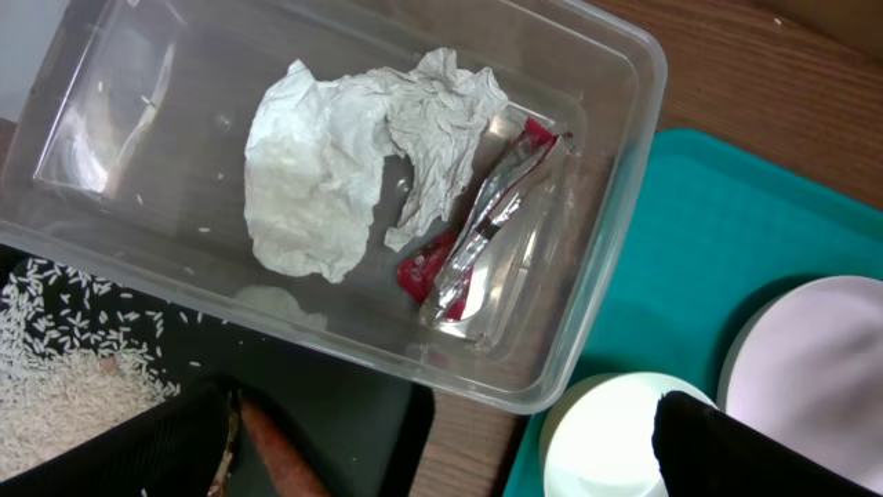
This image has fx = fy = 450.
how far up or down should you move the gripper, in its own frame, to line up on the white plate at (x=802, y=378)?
Down: 15.7 cm
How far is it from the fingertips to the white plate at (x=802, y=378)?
About 35.9 cm
